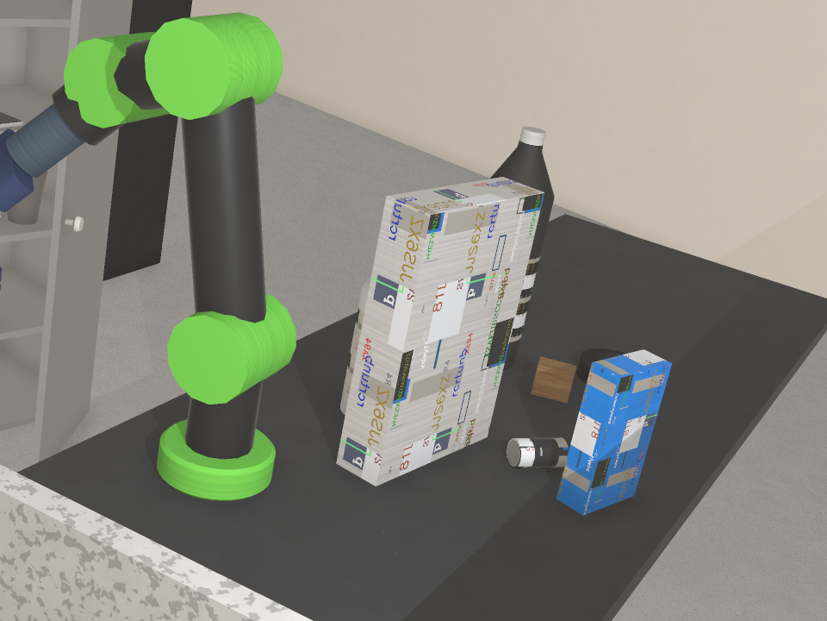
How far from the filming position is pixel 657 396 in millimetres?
1337

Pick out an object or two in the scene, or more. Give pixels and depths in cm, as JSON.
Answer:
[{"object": "box", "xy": [612, 430], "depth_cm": 130.0}, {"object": "block", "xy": [553, 379], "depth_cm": 158.4}]

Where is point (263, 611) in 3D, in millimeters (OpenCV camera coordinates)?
(-75, 150, 629)

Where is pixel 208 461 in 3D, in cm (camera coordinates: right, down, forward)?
(-19.7, 14.5, 121.3)

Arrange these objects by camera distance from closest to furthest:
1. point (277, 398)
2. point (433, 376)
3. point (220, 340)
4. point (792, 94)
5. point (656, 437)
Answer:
point (220, 340), point (433, 376), point (277, 398), point (656, 437), point (792, 94)

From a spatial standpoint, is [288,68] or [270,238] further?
[288,68]

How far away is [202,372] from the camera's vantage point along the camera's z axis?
1179 millimetres

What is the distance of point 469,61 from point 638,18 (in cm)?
80.3

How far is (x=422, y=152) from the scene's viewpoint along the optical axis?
5.36m

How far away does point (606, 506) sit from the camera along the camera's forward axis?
1.35 metres

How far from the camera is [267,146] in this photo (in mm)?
4978

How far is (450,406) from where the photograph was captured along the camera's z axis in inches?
53.61

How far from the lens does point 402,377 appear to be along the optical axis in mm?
1263

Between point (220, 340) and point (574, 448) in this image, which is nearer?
point (220, 340)

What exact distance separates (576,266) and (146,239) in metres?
1.69

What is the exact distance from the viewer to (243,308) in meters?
1.18

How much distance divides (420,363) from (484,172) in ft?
13.00

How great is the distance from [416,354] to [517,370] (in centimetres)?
41.5
